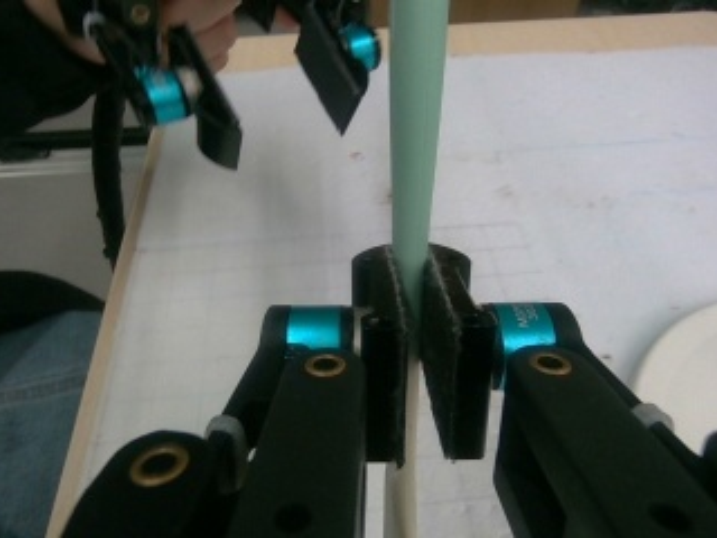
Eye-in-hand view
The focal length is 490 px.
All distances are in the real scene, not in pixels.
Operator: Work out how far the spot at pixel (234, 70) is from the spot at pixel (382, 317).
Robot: About 0.412 m.
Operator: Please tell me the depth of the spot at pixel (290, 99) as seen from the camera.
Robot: About 0.398 m.
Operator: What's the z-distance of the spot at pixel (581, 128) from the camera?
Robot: About 0.371 m.
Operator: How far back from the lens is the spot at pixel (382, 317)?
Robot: About 0.082 m.
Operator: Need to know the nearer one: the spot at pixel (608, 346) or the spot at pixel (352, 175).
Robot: The spot at pixel (608, 346).
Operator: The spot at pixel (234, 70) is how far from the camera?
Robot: About 0.431 m.
